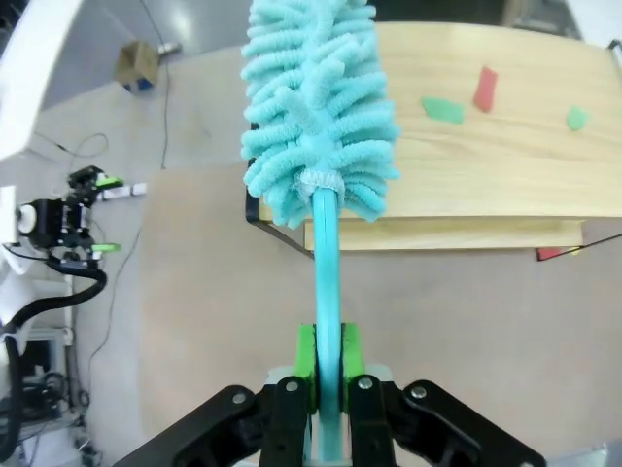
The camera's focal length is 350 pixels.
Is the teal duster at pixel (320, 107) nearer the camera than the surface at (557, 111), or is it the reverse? The teal duster at pixel (320, 107)
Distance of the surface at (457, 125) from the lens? 25.1 centimeters
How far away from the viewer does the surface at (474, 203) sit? 24.0 centimeters
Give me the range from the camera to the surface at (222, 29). 154.3 centimeters
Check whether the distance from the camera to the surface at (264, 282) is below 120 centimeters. Yes
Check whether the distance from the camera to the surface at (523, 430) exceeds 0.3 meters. Yes
